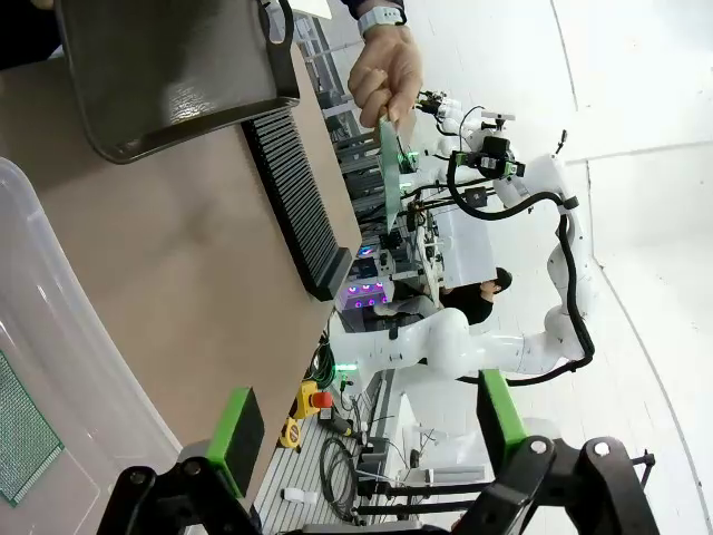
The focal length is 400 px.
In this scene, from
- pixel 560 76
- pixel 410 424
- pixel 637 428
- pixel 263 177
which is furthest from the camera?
pixel 560 76

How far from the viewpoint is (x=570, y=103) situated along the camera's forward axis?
3.662 meters

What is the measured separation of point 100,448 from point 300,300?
0.491 metres

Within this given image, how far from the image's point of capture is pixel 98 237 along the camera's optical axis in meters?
0.346

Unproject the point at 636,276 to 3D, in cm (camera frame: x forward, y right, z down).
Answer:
(395.7, 328.8, 4.0)

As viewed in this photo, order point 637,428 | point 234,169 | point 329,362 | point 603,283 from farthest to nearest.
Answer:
point 603,283 → point 637,428 → point 329,362 → point 234,169

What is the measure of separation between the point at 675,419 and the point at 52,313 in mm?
3840

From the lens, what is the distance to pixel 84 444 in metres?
0.279

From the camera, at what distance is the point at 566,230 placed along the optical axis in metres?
0.896

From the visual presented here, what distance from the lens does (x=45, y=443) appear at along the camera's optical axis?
9.47 inches

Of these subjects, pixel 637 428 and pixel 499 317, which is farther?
pixel 499 317

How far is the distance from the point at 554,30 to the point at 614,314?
3.044 metres

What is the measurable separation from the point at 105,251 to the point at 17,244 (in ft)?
0.479

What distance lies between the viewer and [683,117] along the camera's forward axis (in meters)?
3.325

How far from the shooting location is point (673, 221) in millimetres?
4038

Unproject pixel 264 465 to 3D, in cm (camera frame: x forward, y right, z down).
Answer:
(54.3, -13.8, 28.5)

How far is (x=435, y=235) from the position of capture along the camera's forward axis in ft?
9.595

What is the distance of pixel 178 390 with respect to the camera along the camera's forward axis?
418 millimetres

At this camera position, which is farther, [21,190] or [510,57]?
[510,57]

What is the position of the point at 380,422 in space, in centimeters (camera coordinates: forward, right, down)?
(139.6, 8.4, 54.2)

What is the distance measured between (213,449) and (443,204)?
2816 mm

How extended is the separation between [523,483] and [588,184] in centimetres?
494.5
